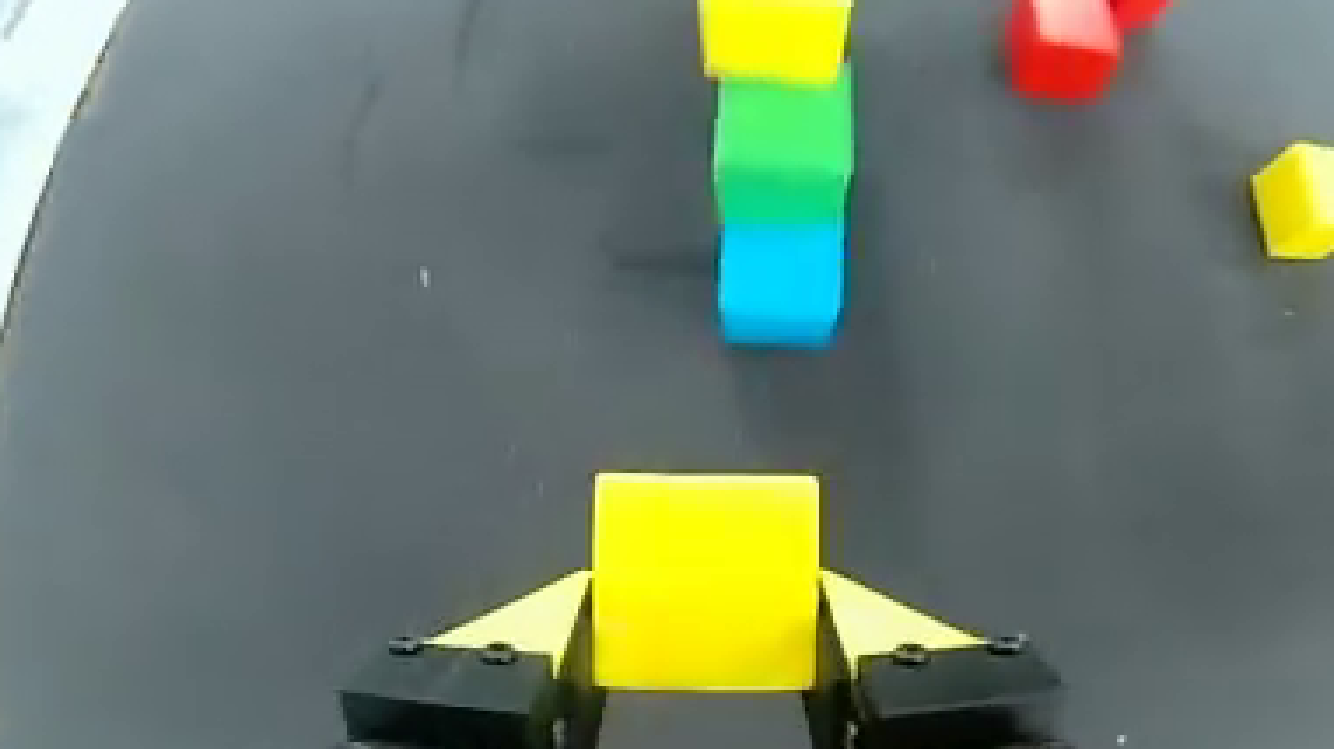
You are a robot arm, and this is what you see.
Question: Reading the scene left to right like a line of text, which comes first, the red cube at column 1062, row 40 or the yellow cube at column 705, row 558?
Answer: the yellow cube

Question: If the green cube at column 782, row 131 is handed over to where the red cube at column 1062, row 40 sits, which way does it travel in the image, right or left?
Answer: right

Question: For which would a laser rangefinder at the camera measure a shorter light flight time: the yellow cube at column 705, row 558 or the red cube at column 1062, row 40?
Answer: the yellow cube

